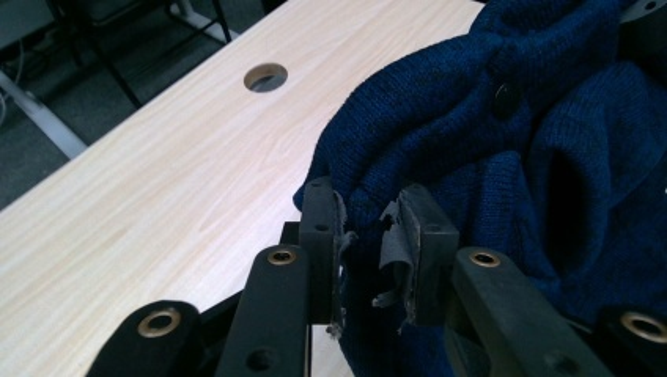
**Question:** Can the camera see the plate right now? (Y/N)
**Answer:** N

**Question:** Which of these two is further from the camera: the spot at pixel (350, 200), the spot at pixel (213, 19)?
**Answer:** spot at pixel (213, 19)

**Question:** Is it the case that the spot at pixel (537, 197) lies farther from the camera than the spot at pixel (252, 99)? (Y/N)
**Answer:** N

